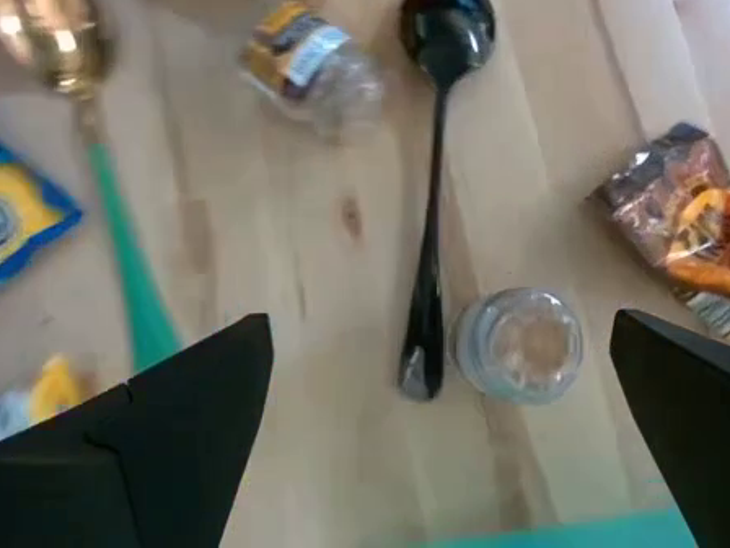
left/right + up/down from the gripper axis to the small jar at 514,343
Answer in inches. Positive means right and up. [1.0, -1.3]
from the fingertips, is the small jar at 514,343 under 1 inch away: no
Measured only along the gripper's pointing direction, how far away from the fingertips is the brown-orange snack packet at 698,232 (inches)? 4.8
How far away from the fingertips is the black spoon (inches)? 7.2
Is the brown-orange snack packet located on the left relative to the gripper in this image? no
